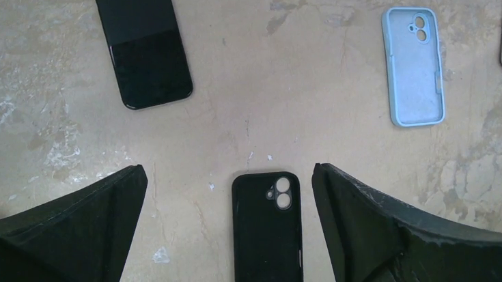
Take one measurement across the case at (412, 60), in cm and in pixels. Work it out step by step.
Physical span ≈ 15.3 cm
Edge pixels: (408, 7), (419, 125)
Span in pixels = √((419 − 408)² + (125 − 7)²) = 119 px
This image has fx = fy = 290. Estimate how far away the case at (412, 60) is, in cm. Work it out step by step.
Depth = focal length × physical span ÷ span in pixels = 290 × 15.3 ÷ 119 = 37.3 cm
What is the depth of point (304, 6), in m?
0.346
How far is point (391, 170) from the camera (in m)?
0.367
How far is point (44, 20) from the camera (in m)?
0.278
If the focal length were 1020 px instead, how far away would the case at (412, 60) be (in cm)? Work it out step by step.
Depth = focal length × physical span ÷ span in pixels = 1020 × 15.3 ÷ 119 = 131.1 cm
